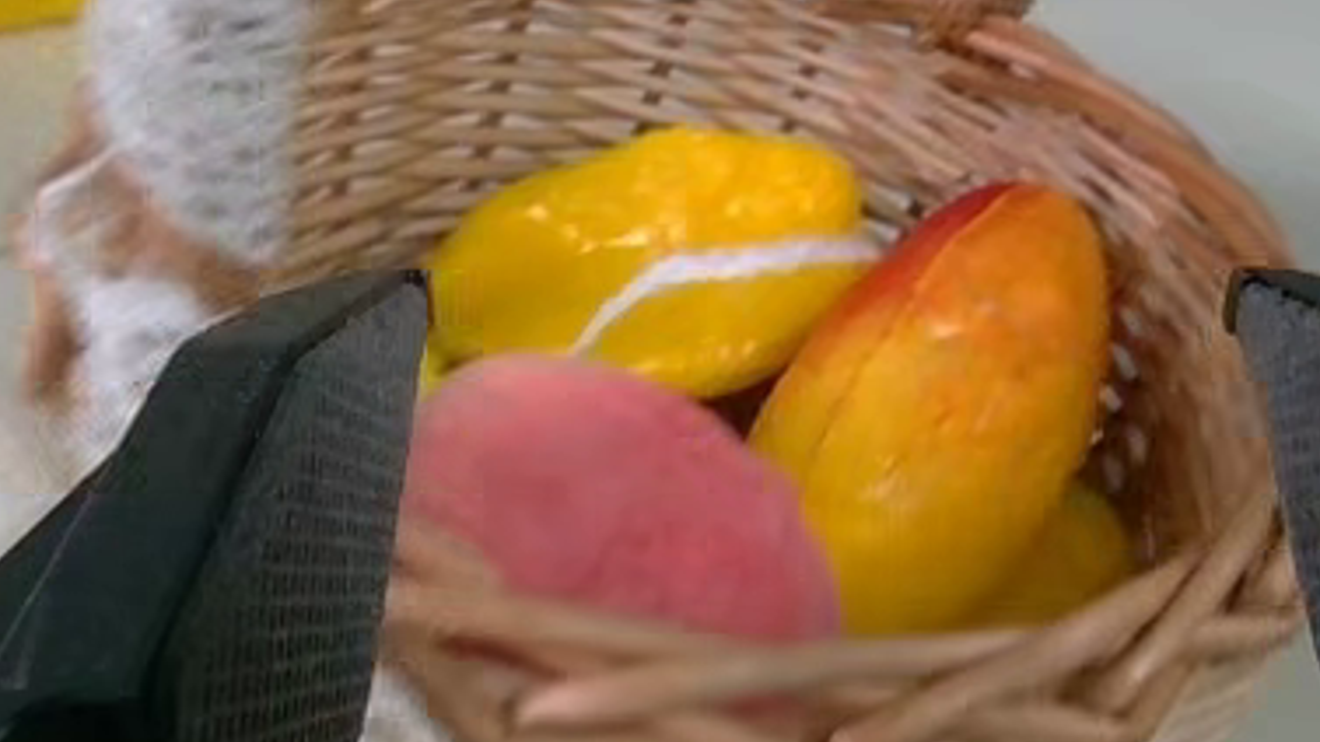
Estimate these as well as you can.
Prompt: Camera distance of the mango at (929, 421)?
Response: Roughly 0.218 meters from the viewpoint.

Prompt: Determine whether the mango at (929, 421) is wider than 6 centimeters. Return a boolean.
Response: false

